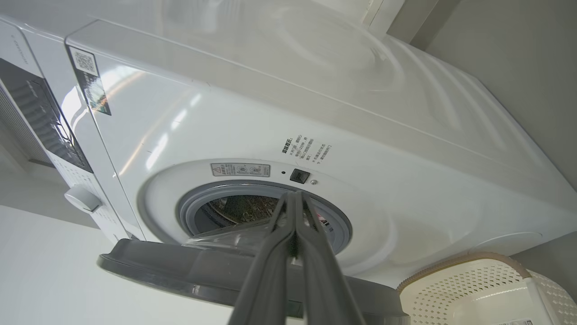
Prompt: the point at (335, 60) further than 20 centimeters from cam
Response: yep

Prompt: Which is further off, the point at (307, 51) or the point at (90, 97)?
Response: the point at (307, 51)

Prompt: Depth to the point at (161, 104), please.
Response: about 20.3 centimeters

